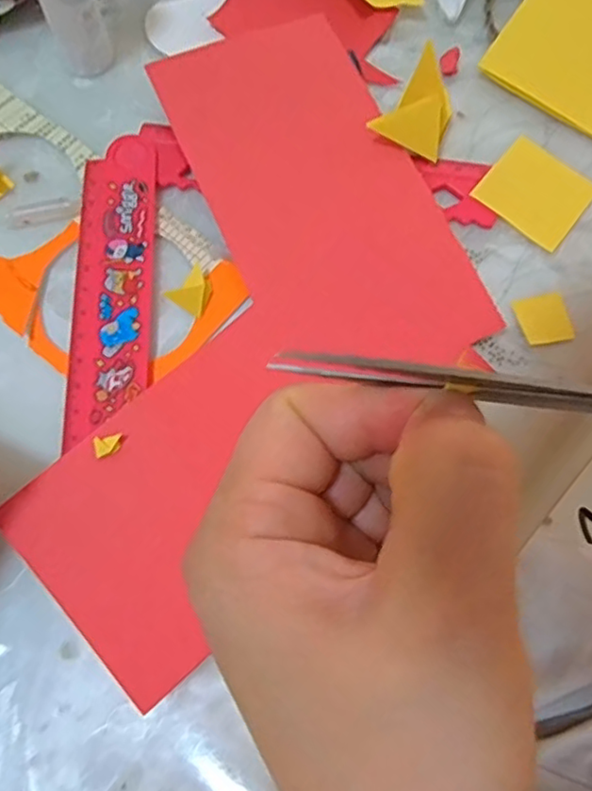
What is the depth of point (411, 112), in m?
0.25
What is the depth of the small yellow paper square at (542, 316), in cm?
24.4
